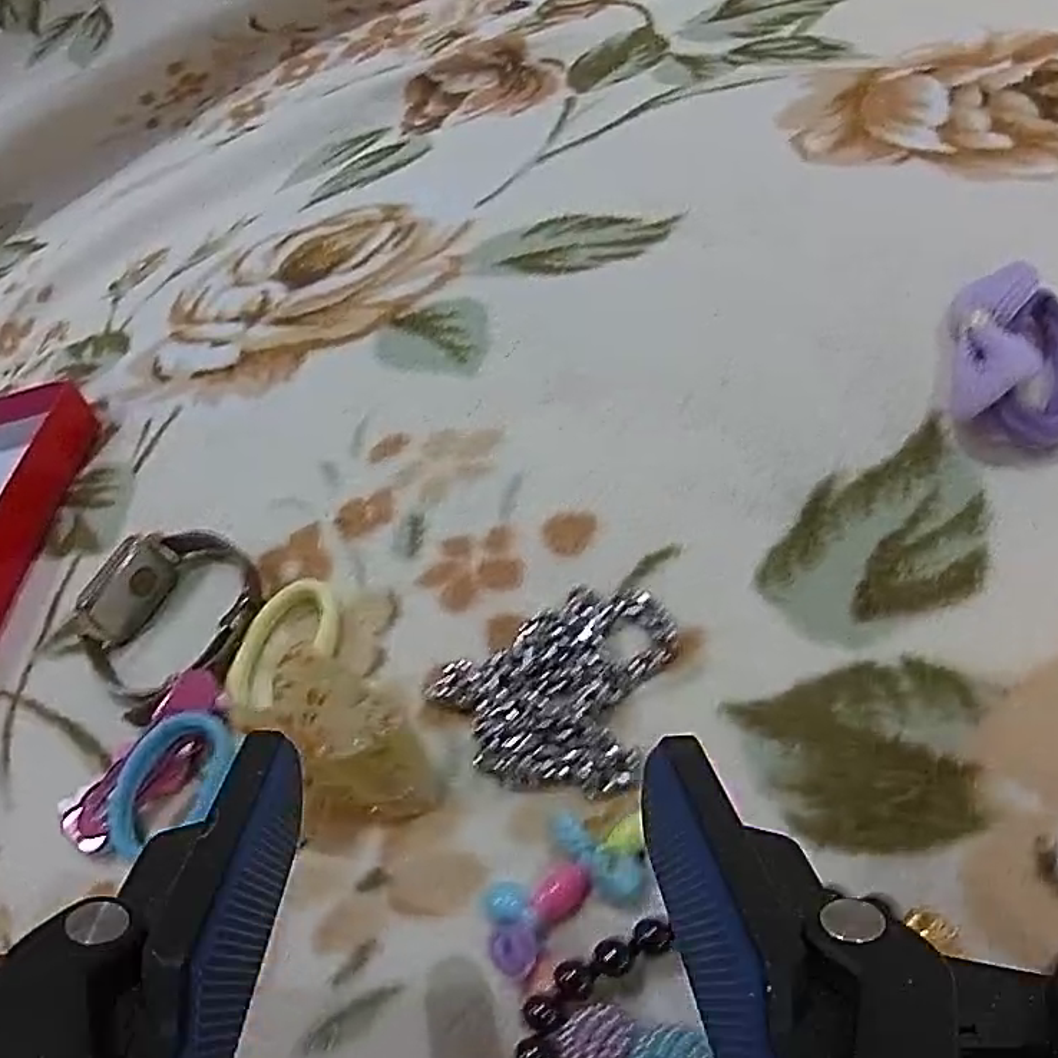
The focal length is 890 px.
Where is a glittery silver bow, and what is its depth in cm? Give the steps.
Pixel: (544, 696)
Opposite edges: (474, 762), (676, 644)
Apparent size = sqrt((676 - 474)^2 + (762 - 644)^2) = 234 px
True size: about 5.0 cm
Depth = focal length * true size / apparent size = 890 * 5.0 / 234 = 19.0 cm
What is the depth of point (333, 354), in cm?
30.5
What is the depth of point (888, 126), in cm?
27.1
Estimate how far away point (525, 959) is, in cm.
14.7
